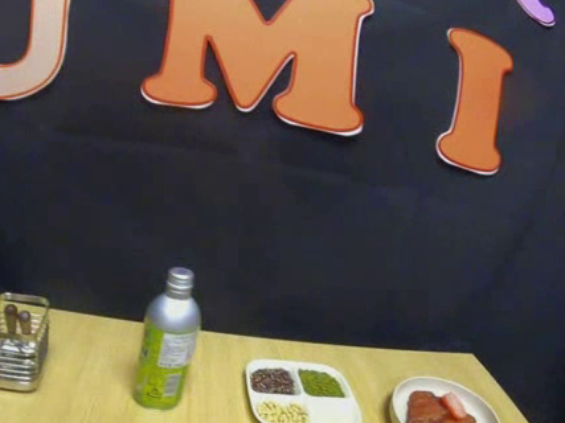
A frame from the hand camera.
From where this photo was taken, how far away is the green bottle near column 168, row 340 in centimeters? Looks like 42.0 centimeters.
depth check: the point at column 401, row 360 beyond the point at column 170, row 321? (Y/N) Y
Is it the point at column 351, row 370 or the point at column 323, row 304 that's closer to the camera? The point at column 351, row 370 is in front.
Are the camera and the point at column 388, row 270 separated by more than 100 centimeters? (Y/N) N
